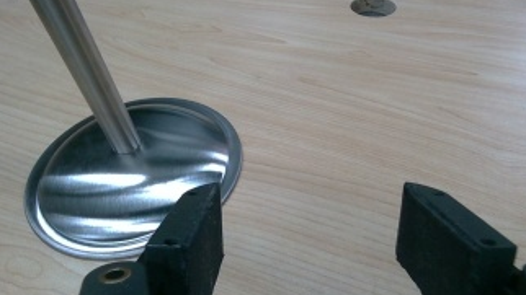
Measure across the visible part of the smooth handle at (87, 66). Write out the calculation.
True span ≈ 1.7 cm
Edge pixels: (73, 75), (101, 59)
Span in the image = sqrt((101 - 73)^2 + (75 - 59)^2) = 32 px
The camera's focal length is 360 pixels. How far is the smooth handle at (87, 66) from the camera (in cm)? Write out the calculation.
Distance = focal length * true span / span in the image = 360 * 1.7 / 32 = 19.1 cm
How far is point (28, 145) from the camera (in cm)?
26.8
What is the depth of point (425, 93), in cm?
28.7
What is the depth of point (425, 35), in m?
0.345
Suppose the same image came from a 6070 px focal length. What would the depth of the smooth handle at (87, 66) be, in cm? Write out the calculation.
Distance = focal length * true span / span in the image = 6070 * 1.7 / 32 = 322.5 cm
